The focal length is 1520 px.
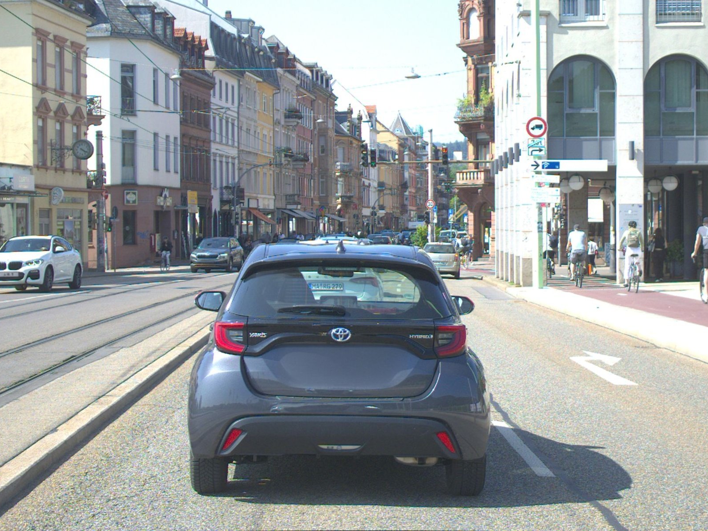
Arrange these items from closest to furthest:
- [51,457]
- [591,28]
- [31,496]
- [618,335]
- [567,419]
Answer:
[31,496]
[51,457]
[567,419]
[618,335]
[591,28]

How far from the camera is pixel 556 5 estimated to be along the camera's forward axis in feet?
147

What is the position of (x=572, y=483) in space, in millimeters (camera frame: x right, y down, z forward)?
(1377, 1369, 9572)

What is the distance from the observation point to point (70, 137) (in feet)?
229

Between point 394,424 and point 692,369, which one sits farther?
point 692,369

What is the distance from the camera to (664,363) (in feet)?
62.2

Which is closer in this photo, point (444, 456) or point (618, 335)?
point (444, 456)

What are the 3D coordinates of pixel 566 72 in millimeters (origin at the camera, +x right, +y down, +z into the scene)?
(6309, -5685, 44951)

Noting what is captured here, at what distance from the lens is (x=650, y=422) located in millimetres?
12907

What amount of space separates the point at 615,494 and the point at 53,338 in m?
13.9

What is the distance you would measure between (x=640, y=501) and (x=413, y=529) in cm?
162

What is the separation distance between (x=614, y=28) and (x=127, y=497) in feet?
124

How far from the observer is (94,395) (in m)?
13.7

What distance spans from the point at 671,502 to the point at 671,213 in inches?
1870

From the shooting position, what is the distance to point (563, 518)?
841cm

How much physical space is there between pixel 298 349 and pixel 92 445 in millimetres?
3139

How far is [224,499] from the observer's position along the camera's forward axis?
856cm

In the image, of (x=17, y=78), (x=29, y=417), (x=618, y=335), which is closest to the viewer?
(x=29, y=417)

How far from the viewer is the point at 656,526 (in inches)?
324

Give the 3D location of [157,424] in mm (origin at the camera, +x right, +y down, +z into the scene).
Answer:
(-1571, 1266, 12153)

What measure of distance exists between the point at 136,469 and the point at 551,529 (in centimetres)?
307

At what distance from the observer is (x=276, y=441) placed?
8267 mm

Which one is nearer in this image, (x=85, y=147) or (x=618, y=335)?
(x=618, y=335)
